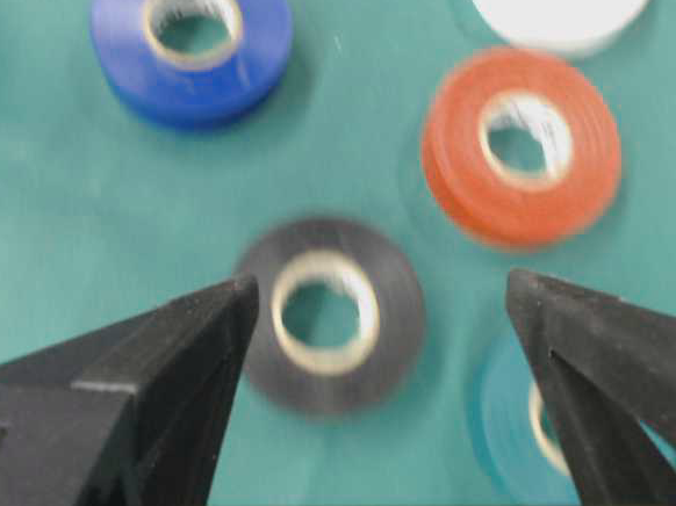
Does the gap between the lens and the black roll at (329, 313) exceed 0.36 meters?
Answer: no
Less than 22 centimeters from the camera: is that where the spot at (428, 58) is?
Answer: no
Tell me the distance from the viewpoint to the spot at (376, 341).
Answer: 26.1 centimeters
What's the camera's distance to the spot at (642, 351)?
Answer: 9.9 centimeters
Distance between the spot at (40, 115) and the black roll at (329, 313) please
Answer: 13.3 centimeters
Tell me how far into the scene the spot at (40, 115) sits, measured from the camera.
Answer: 28.8 centimeters
